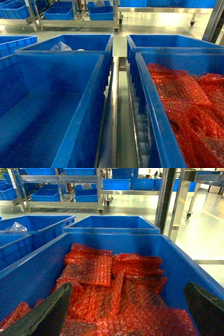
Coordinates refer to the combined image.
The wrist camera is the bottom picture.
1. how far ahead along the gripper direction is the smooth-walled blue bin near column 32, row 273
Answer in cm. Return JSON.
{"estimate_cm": 15.6}
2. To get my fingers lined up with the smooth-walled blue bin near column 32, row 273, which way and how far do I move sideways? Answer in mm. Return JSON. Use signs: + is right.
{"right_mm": -185}
